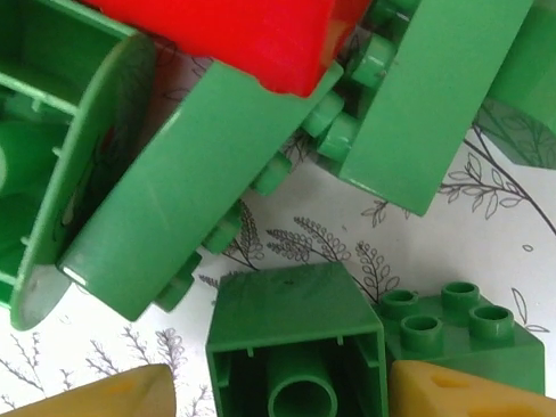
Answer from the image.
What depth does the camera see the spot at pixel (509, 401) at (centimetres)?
7.1 centimetres.

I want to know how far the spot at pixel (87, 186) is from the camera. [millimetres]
84 millimetres.

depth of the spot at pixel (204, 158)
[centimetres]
8.2 centimetres.

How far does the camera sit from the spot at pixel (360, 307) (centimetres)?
8.7 centimetres.

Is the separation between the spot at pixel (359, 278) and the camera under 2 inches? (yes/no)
No.

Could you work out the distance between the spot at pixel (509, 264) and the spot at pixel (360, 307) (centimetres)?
6.0 centimetres.

